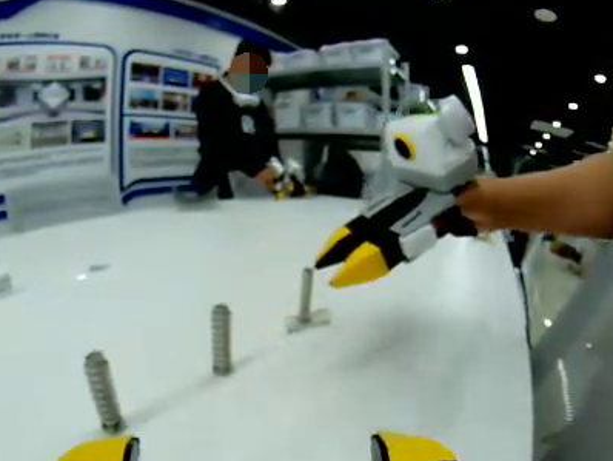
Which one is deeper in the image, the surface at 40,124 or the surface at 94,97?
surface at 94,97
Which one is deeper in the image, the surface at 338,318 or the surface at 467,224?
surface at 338,318
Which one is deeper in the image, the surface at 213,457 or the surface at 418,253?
surface at 418,253
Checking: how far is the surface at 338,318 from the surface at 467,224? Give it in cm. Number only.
17.6
